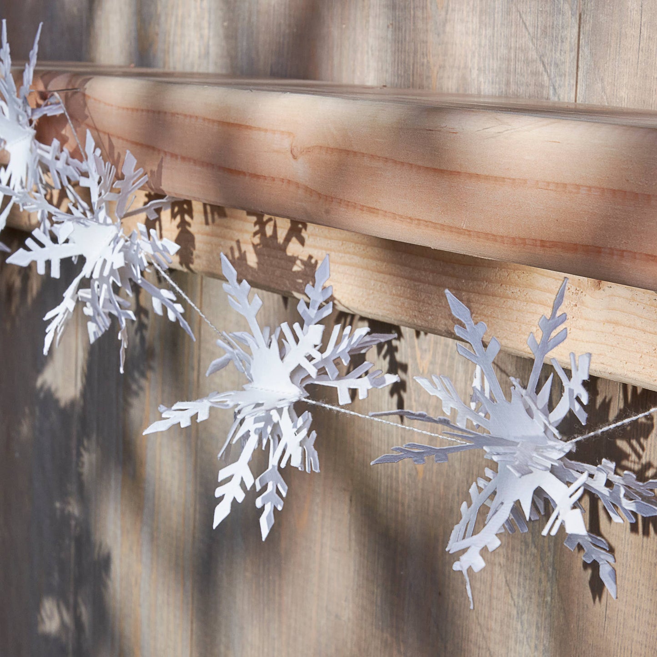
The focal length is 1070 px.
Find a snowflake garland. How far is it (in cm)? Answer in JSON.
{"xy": [278, 389], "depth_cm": 32.9}
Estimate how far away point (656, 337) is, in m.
0.291
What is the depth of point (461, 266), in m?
0.334
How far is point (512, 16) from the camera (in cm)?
35.0
